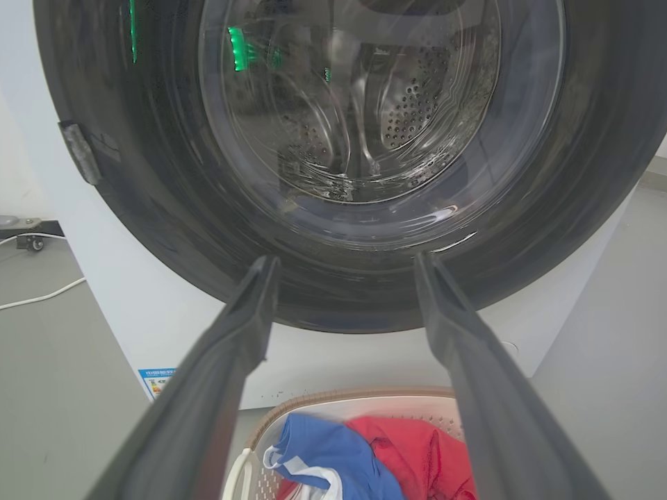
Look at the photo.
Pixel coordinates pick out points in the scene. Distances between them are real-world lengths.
The direct distance between pixel (76,160) and pixel (540,30) works out to 38.6 centimeters.
Looking through the camera, pixel (522,249) is about 33.4 centimeters away.
For pixel (76,160) versus pixel (116,402), the deeper object is pixel (116,402).
Pixel (167,250) lies at roughly 31.9 centimeters from the camera.
